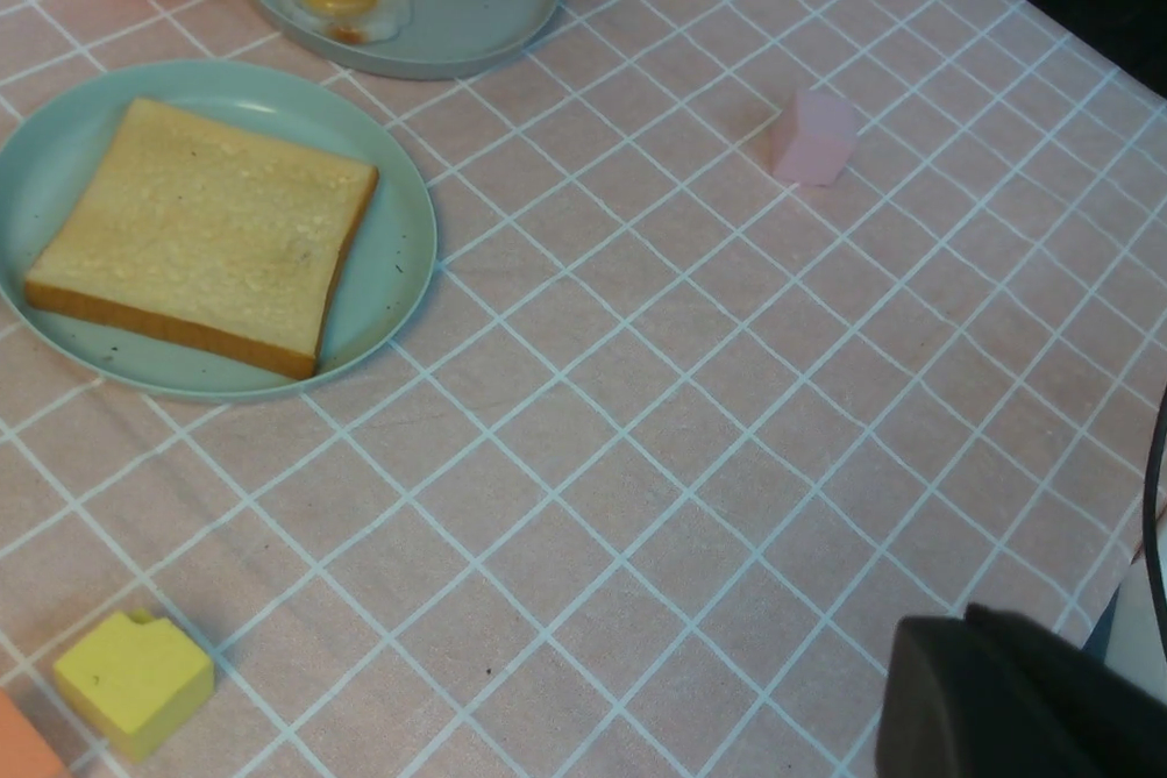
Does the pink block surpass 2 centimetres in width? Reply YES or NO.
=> YES.
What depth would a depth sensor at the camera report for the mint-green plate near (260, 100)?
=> Roughly 55.6 centimetres.
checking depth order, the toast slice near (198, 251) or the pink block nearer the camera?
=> The toast slice.
